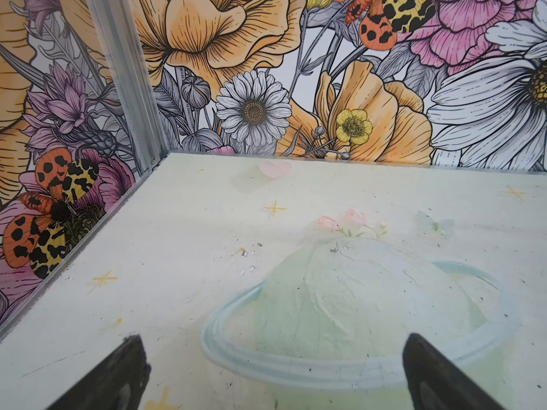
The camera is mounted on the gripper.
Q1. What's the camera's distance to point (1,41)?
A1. Approx. 25.4 centimeters

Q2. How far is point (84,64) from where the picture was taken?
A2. Approx. 34.8 centimeters

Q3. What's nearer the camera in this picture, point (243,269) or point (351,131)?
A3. Point (243,269)

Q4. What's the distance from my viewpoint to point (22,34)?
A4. Approx. 27.2 centimeters

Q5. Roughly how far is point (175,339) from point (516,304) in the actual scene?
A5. Approx. 29.4 centimeters

